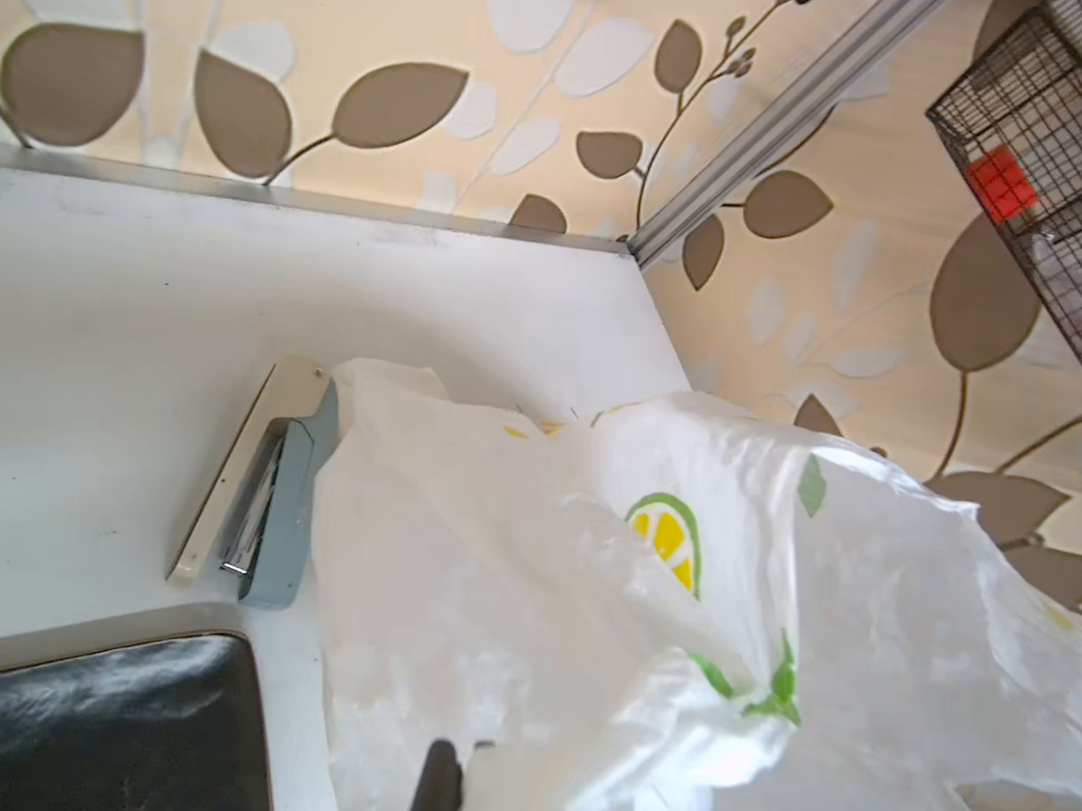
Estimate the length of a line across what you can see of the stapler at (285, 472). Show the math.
Real size: about 12.8 cm
Edge pixels: (236, 574), (330, 380)
Apparent size = sqrt((330 - 236)^2 + (574 - 380)^2) = 216 px
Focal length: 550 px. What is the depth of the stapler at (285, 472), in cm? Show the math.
Distance from the camera = focal length * real size / apparent size = 550 * 12.8 / 216 = 32.6 cm
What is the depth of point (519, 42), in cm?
43.8
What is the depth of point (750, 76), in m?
0.567
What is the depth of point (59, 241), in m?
0.348
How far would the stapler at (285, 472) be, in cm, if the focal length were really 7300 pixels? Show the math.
Distance from the camera = focal length * real size / apparent size = 7300 * 12.8 / 216 = 432.6 cm
